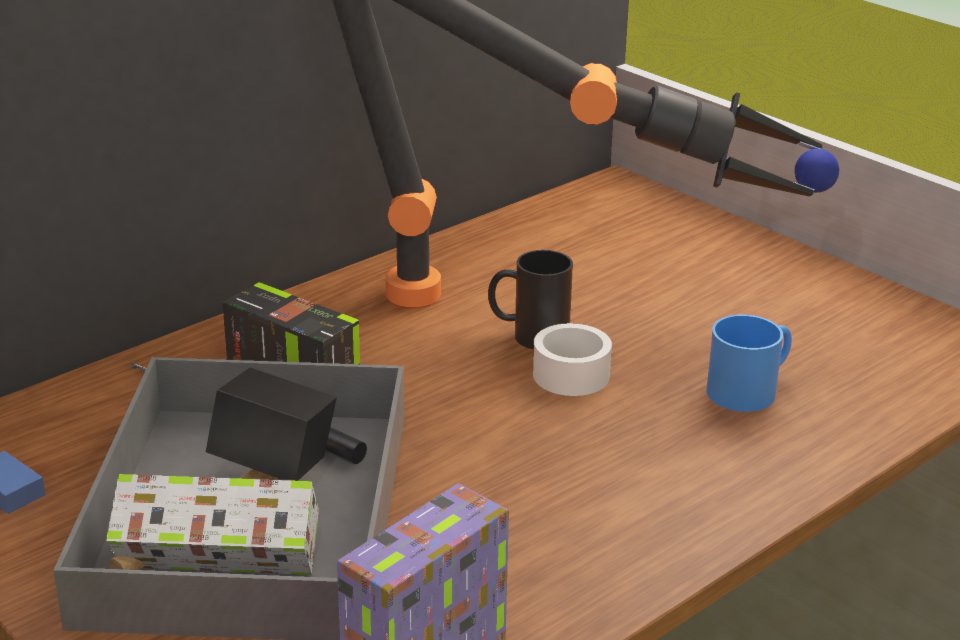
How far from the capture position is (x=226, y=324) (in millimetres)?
1911

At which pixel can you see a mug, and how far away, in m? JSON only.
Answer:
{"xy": [746, 368], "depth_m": 1.825}

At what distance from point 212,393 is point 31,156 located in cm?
34.9

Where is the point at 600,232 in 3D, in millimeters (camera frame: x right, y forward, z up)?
(181, 2284, 132)

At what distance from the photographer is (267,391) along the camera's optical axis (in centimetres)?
164.9

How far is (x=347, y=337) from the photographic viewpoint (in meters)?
1.856

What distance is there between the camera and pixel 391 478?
1.688m

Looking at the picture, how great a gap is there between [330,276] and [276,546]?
2.299 feet

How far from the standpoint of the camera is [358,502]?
1.678m

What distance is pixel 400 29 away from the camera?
2.092 m

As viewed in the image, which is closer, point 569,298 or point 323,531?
point 323,531

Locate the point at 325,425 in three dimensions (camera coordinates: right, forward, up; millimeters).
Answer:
(-170, 1670, -116)

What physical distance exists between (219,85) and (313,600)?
750 millimetres

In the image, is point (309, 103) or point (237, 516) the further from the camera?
point (309, 103)

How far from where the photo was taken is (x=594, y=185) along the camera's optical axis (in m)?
2.433

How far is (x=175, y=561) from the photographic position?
5.101 ft

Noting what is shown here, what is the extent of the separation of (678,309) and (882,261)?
31.9 cm

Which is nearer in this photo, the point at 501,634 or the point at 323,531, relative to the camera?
the point at 501,634
